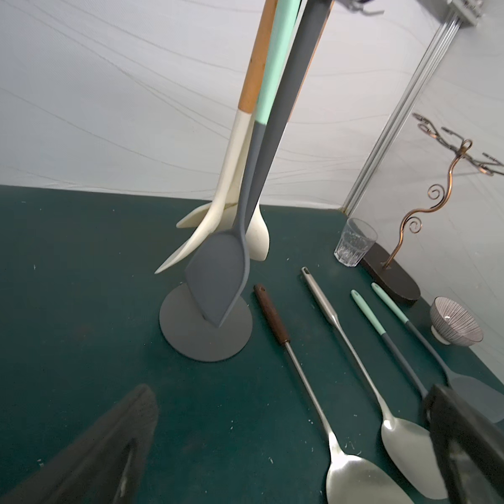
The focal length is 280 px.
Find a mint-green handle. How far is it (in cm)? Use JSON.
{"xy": [355, 295], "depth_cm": 60.4}
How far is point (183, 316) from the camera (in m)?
0.408
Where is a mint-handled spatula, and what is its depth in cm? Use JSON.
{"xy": [479, 394], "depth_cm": 49.9}
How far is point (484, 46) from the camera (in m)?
0.649
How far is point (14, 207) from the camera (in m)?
0.435
